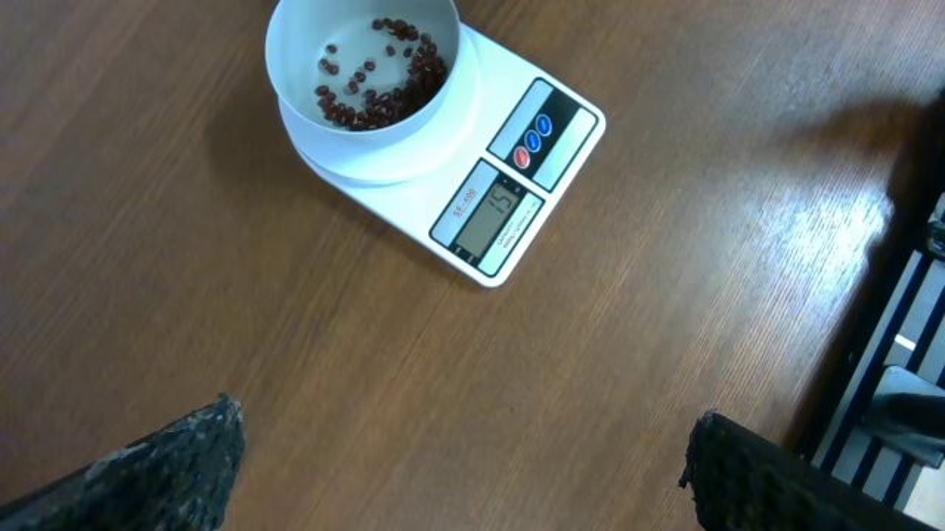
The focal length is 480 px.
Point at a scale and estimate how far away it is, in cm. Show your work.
Pixel: (467, 183)
Endpoints: (378, 214), (493, 42)
Apparent span = √((493 - 378)² + (214 - 42)²) = 207 px
Real span ≈ 15.2 cm
Depth = focal length · real span / apparent span = 480 · 15.2 / 207 = 35.2 cm
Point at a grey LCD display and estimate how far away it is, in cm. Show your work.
Pixel: (499, 201)
Endpoints: (467, 249), (507, 191)
Apparent span = √((507 - 467)² + (249 - 191)²) = 70 px
Real span ≈ 5.0 cm
Depth = focal length · real span / apparent span = 480 · 5.0 / 70 = 34.3 cm
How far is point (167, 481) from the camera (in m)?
0.073
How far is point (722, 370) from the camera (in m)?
0.329
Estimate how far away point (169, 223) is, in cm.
36.6
